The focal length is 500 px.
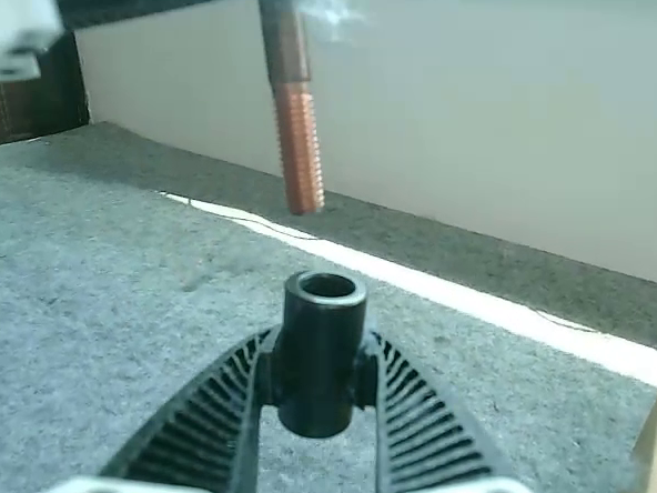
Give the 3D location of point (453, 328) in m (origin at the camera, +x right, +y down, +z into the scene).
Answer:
(0.090, 0.059, 0.357)

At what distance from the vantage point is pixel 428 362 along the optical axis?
325mm

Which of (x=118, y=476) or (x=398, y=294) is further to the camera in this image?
(x=398, y=294)

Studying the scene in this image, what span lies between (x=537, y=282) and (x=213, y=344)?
0.266 metres

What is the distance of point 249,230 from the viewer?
1.559 ft

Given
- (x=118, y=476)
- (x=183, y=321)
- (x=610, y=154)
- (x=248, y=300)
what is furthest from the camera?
(x=610, y=154)

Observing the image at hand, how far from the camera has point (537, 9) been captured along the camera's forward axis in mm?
390

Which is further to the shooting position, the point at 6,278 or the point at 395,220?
the point at 395,220

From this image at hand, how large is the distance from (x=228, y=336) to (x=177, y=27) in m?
0.418

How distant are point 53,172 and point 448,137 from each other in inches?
17.23

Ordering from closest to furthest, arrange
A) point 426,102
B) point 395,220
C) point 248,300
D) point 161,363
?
point 161,363 → point 248,300 → point 426,102 → point 395,220

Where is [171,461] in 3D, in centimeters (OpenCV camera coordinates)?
(-2.5, 3.4, 8.1)

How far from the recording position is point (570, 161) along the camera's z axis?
42.4 cm

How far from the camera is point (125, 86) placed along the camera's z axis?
67.6 cm

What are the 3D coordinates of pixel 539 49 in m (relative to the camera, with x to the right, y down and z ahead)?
(0.172, -0.160, 0.401)

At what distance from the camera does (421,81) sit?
0.464 m

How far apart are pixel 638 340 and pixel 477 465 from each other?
33.8cm

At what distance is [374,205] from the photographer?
537 mm

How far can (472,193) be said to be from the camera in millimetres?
482

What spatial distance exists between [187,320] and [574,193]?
33.9 cm

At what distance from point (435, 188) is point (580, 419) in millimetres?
268

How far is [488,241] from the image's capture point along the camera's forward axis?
475 mm

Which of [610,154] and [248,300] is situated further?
[610,154]
